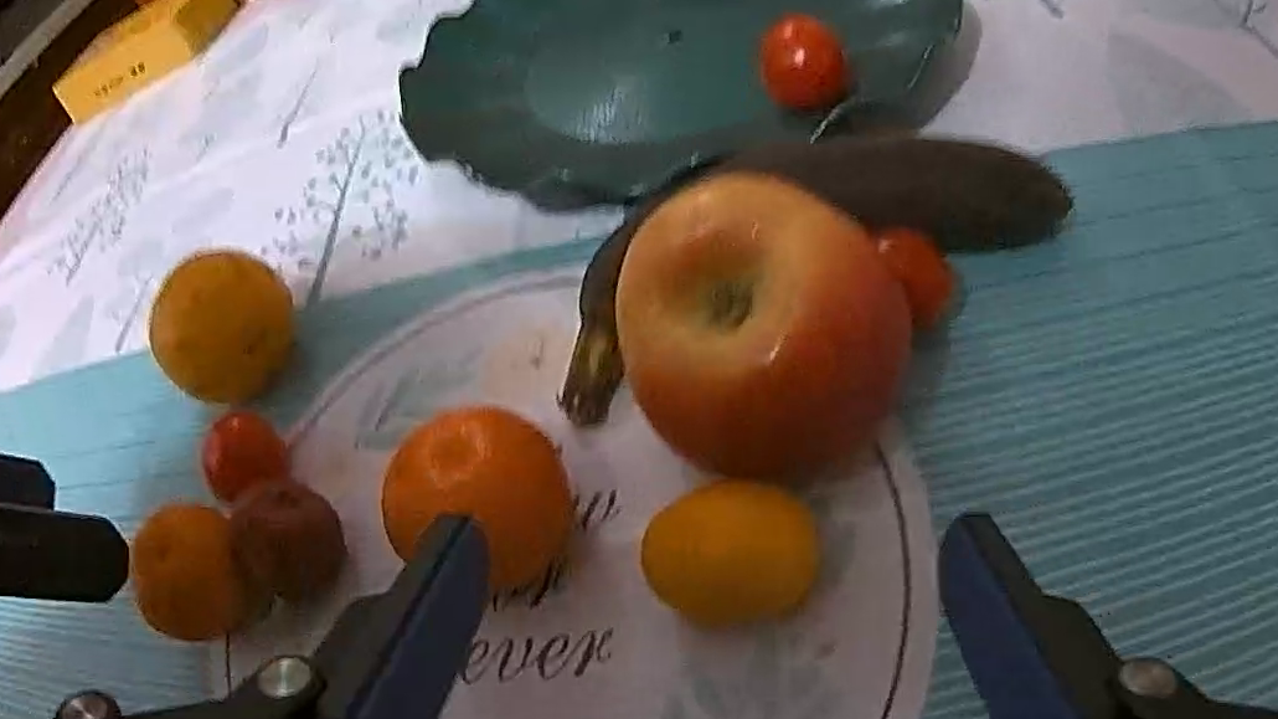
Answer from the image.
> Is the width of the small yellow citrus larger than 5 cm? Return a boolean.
False
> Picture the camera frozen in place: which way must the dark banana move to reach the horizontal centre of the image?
Left
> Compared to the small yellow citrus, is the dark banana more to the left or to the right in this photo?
Right
